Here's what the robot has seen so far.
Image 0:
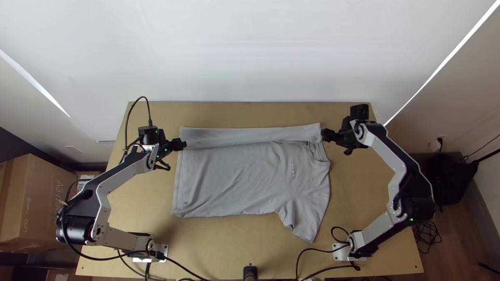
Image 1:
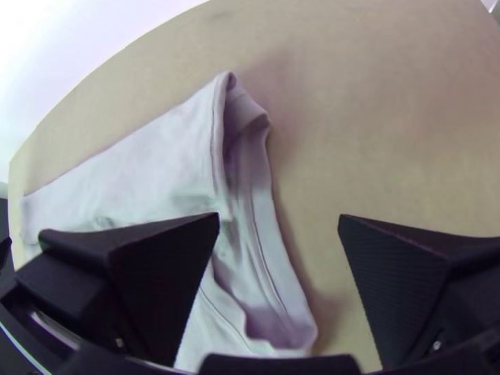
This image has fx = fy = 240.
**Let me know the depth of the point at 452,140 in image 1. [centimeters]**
approx. 12.8 centimeters

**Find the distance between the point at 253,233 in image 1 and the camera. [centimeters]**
approx. 17.8 centimeters

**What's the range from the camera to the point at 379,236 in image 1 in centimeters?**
approx. 7.4 centimeters

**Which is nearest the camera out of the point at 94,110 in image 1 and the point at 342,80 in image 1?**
the point at 342,80 in image 1

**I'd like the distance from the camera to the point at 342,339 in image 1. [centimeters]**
approx. 14.7 centimeters

